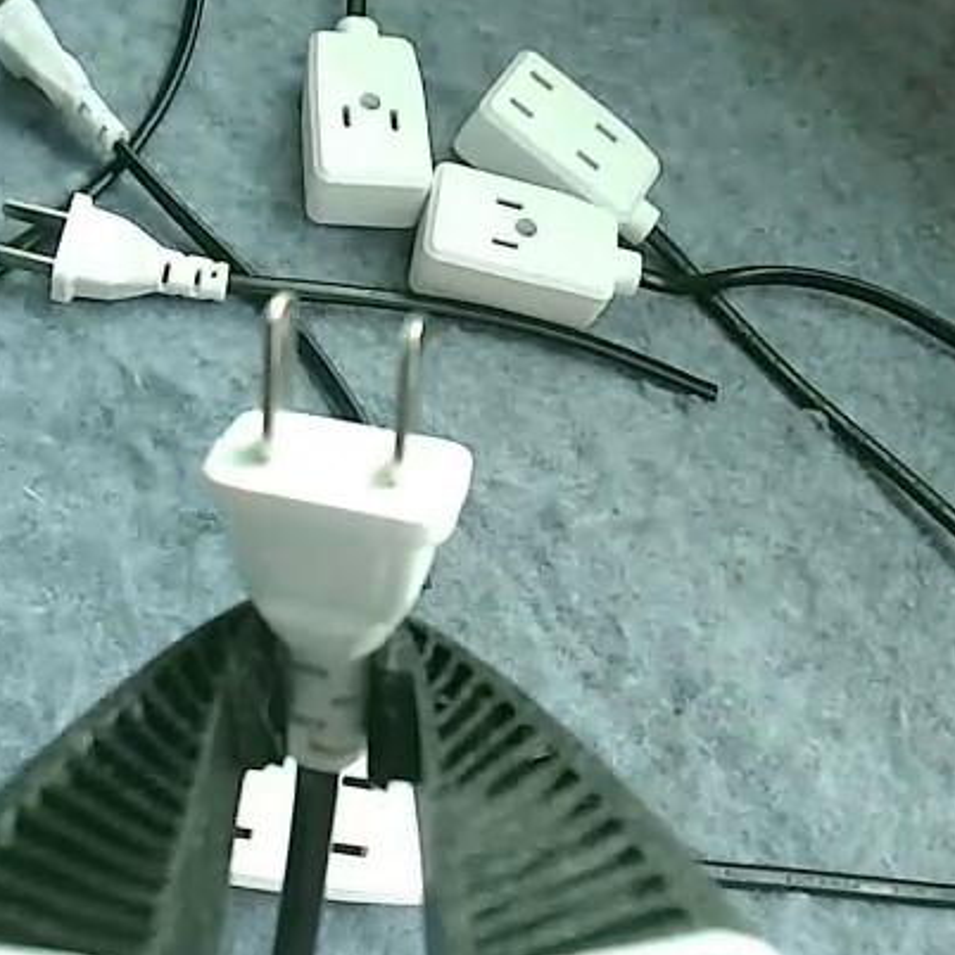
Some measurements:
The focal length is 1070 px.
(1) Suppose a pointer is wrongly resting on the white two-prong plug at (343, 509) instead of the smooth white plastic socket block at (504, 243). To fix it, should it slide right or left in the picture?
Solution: Right.
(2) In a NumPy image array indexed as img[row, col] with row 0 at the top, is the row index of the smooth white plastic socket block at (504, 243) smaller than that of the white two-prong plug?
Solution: Yes.
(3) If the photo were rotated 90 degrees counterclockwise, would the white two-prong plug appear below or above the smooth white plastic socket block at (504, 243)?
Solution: Below.
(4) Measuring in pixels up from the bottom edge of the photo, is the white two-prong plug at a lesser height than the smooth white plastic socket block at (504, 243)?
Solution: Yes.
